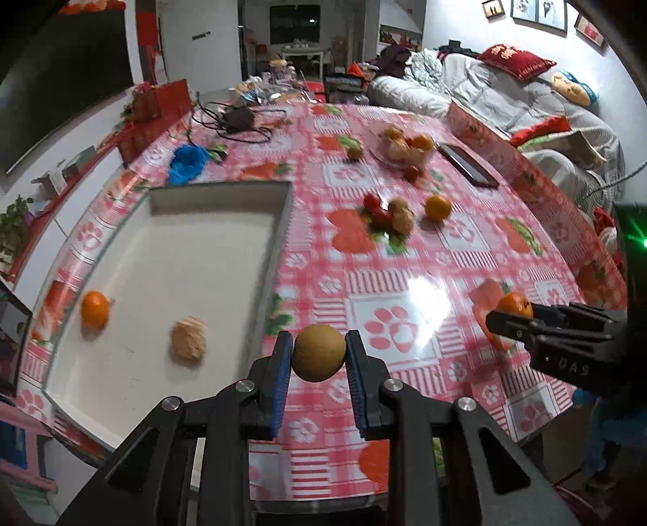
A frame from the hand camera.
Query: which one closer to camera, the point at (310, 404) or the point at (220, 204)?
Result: point at (310, 404)
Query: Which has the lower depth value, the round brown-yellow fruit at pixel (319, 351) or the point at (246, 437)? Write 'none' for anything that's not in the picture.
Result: point at (246, 437)
